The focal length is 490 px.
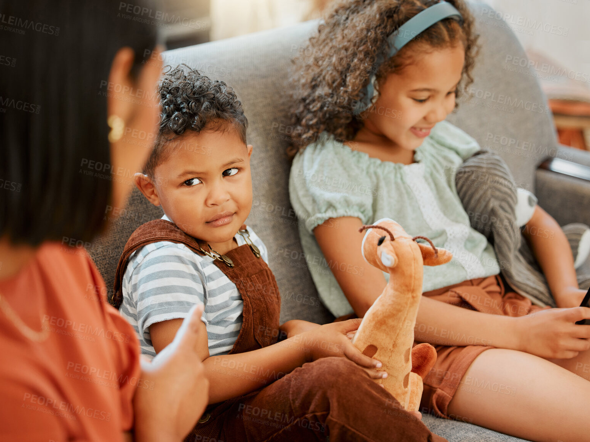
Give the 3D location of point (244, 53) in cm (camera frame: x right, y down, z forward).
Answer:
(-11, -38, 112)

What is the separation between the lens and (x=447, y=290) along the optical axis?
107cm

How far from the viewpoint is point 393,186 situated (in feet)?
3.58

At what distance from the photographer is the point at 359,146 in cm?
110

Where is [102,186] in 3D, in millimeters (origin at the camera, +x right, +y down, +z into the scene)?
(-176, -32, 450)

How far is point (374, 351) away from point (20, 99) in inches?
20.8

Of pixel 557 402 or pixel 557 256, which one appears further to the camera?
pixel 557 256

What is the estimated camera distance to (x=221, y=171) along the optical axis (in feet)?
2.42

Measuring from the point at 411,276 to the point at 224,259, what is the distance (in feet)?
0.98

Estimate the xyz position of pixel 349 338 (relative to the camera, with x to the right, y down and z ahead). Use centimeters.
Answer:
(8, 18, 75)

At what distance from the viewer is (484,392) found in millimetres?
882

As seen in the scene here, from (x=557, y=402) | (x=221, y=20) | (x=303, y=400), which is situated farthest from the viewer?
(x=221, y=20)

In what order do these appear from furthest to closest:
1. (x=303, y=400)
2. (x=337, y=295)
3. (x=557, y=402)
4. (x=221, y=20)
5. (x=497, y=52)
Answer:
1. (x=221, y=20)
2. (x=497, y=52)
3. (x=337, y=295)
4. (x=557, y=402)
5. (x=303, y=400)

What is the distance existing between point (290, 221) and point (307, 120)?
22 centimetres

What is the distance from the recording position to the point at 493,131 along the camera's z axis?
148cm

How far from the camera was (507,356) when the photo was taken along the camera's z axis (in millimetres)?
924

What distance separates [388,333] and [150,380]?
32 cm

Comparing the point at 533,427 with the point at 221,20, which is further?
the point at 221,20

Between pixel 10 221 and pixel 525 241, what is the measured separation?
1.25 meters

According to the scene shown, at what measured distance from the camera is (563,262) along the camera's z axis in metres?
1.20

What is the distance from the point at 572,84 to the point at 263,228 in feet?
7.82

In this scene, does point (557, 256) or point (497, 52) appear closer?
point (557, 256)

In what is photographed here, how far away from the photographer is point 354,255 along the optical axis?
949mm
